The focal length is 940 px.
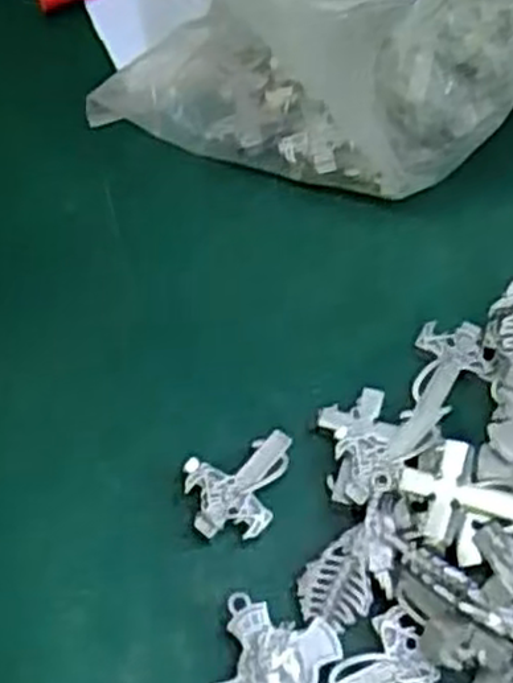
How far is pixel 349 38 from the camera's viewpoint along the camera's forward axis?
0.270 metres

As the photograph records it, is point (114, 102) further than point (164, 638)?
Yes

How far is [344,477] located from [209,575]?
43mm

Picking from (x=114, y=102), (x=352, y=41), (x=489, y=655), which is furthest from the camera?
(x=114, y=102)

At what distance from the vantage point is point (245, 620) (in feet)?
0.777

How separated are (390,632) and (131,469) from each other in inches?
3.23

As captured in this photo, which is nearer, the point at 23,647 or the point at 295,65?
the point at 23,647

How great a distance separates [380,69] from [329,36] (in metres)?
0.019

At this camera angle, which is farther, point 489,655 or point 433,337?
point 433,337

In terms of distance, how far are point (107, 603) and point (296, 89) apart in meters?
0.167

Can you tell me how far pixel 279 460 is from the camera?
0.261 metres

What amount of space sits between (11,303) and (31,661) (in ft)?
0.365

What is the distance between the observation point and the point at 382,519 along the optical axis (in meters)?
0.241

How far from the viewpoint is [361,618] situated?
0.238m

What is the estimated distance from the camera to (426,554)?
23.1cm

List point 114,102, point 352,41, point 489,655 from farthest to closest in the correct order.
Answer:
point 114,102
point 352,41
point 489,655

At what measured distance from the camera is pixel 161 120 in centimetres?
32.9

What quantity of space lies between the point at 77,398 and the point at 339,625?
101 millimetres

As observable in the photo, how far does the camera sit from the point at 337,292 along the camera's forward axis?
293mm

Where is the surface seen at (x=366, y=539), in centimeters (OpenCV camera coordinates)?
(2.7, 4.9, 24.0)

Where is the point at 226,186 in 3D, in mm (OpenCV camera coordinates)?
(-10, -53, 320)

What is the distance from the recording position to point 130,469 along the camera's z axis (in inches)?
10.54

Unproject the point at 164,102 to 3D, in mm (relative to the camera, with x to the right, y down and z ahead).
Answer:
(-33, -85, 327)
